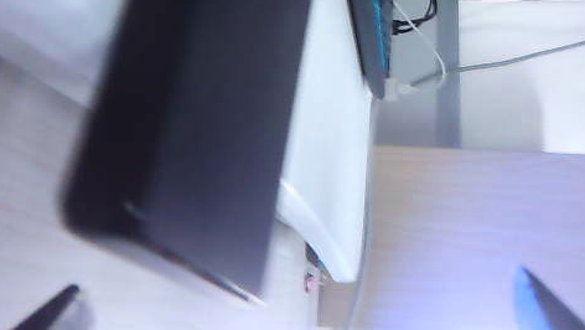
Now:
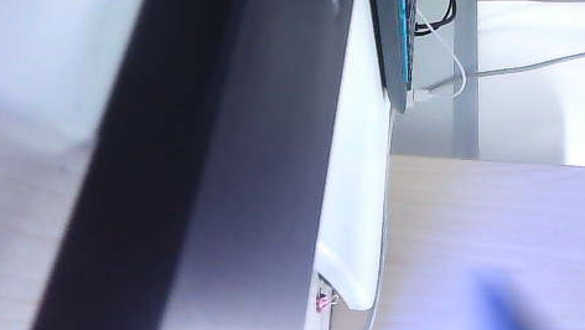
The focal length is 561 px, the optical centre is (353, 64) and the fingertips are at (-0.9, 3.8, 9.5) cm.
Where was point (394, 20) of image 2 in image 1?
[368, 8]
